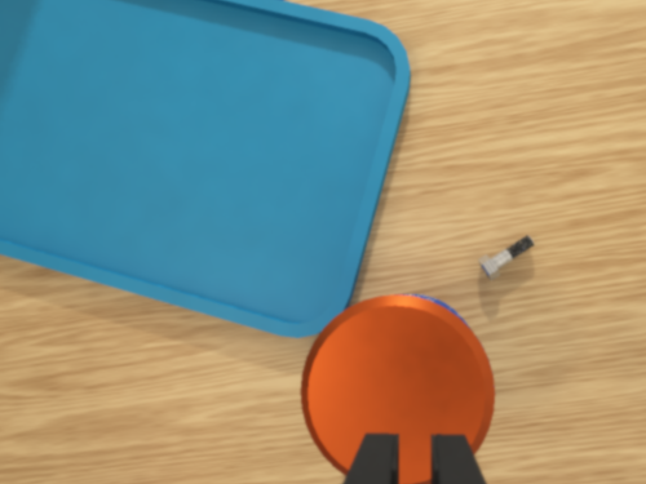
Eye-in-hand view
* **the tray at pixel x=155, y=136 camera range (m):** 0.341
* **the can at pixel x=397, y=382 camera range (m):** 0.187
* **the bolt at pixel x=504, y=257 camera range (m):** 0.277
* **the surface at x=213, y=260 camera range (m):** 0.324
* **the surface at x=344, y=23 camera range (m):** 0.312
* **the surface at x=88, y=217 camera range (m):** 0.346
